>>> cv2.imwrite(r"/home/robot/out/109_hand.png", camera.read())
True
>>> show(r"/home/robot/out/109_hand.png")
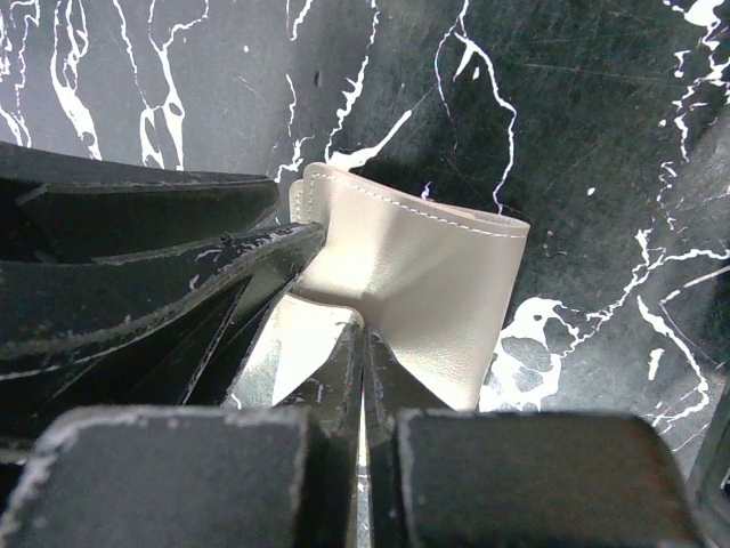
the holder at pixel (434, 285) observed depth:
0.140 m
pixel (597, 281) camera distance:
0.128 m
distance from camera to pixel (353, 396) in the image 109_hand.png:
0.088 m
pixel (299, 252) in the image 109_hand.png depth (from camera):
0.135 m
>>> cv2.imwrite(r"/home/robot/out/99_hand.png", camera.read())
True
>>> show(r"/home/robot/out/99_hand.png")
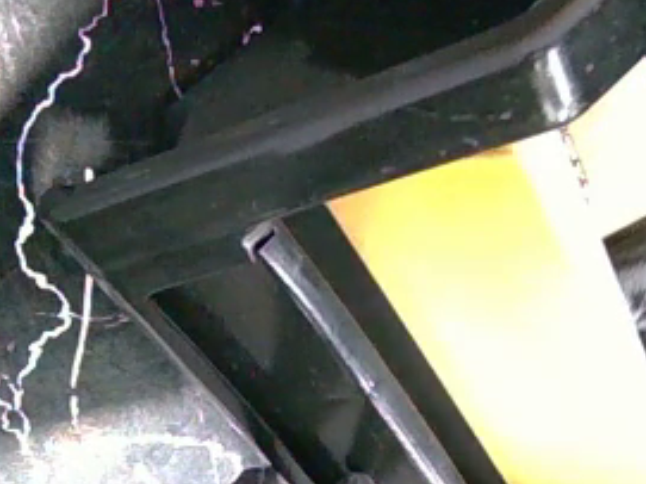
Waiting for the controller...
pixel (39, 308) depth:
0.148 m
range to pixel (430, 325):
0.130 m
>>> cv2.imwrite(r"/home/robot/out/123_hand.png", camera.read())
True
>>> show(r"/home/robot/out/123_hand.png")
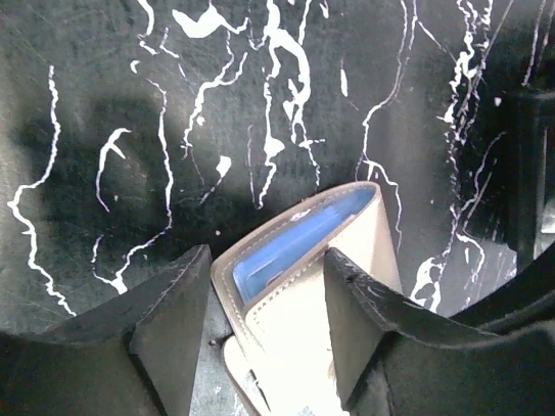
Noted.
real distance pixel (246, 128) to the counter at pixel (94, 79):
0.053 m
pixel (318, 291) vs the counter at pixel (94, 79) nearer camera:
the counter at pixel (94, 79)
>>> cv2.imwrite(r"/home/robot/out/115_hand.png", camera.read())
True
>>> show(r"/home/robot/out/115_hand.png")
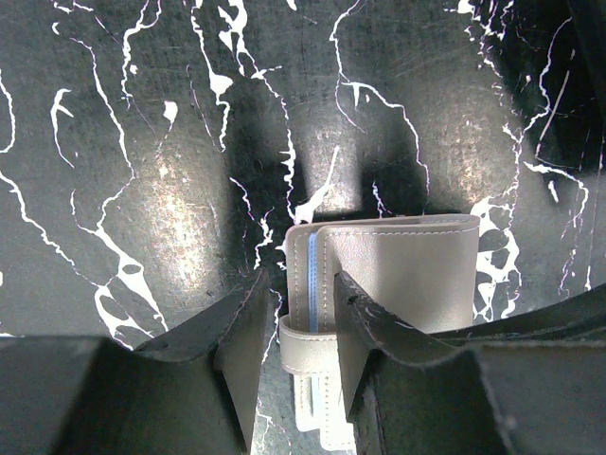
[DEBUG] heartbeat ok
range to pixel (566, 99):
0.155 m
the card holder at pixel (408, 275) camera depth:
0.153 m
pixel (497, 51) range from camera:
0.146 m
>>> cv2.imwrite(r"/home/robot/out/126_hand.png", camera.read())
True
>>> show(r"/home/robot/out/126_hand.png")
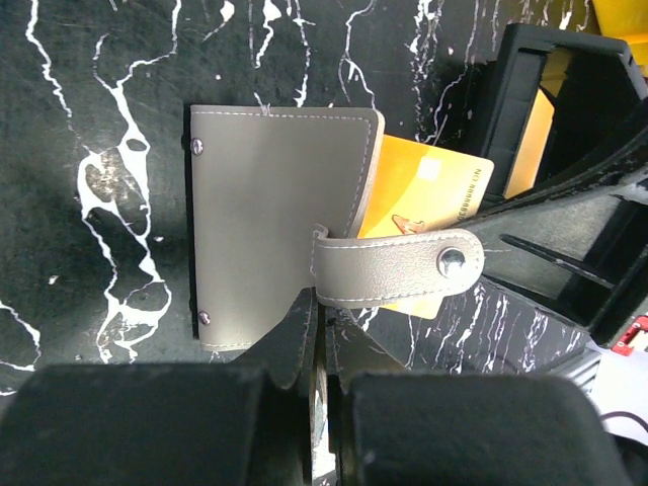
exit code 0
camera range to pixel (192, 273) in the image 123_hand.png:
0.119 m
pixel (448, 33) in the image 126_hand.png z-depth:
0.247 m
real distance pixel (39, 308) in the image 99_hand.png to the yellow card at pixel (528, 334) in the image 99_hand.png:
0.076 m
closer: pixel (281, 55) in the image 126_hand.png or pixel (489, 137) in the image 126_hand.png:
pixel (281, 55) in the image 126_hand.png
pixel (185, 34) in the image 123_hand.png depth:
0.125 m
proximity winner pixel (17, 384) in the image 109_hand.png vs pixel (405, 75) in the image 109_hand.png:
pixel (17, 384) in the image 109_hand.png
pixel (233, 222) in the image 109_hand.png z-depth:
0.145 m
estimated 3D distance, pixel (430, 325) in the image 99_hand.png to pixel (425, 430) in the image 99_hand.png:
0.016 m
